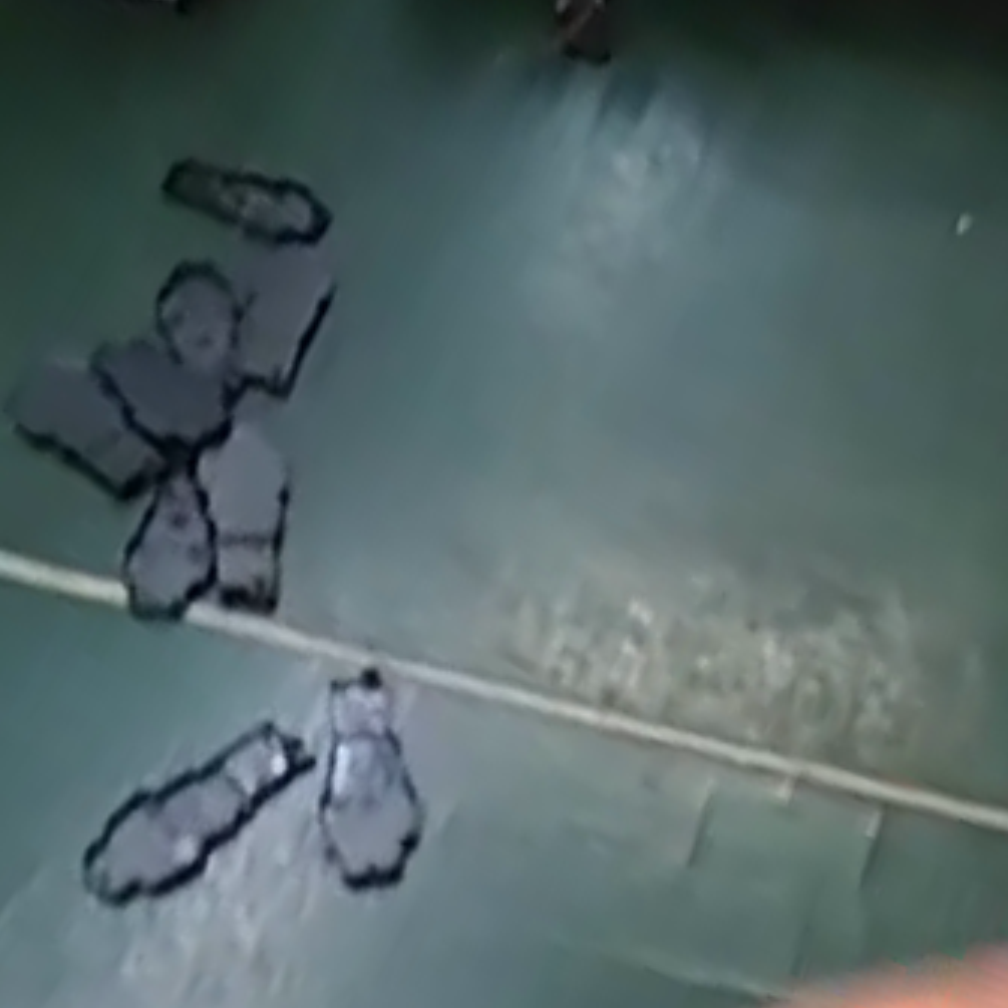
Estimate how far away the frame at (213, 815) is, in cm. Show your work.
Edge pixels: (98, 902), (280, 726)
True span ≈ 4.3 cm
Apparent span = sqrt((280 - 98)^2 + (902 - 726)^2) = 253 px
Focal length ≈ 1820 px
Distance = focal length * true span / apparent span = 1820 * 4.3 / 253 = 30.9 cm
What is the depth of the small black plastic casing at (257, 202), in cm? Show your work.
Edge pixels: (161, 187), (331, 222)
True span ≈ 3.9 cm
Apparent span = sqrt((331 - 161)^2 + (222 - 187)^2) = 174 px
Distance = focal length * true span / apparent span = 1820 * 3.9 / 174 = 40.8 cm
